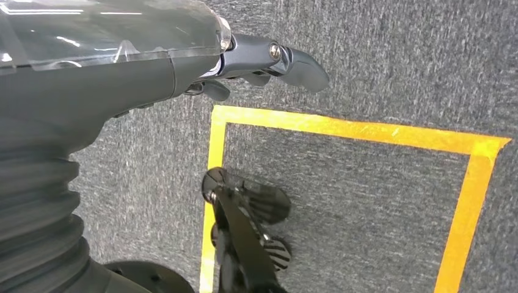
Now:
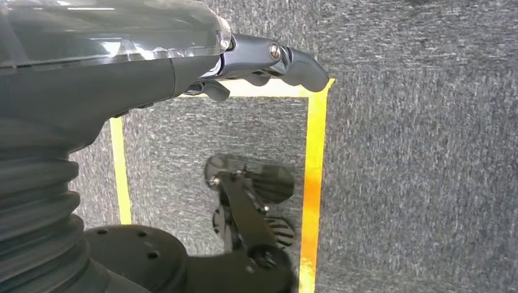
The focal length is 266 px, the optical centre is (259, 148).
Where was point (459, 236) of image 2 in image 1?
out of view
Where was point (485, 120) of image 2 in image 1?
out of view
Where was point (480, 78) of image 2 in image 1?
out of view
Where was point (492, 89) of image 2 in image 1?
out of view
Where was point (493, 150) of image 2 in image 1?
out of view
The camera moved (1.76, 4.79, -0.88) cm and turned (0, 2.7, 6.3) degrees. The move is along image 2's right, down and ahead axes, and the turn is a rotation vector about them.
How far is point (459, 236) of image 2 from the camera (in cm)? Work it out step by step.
In image 1: out of view, so can't triangulate
Estimated depth ≈ 36.9 cm
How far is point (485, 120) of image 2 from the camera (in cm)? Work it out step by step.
In image 1: out of view, so can't triangulate
Estimated depth ≈ 34.0 cm
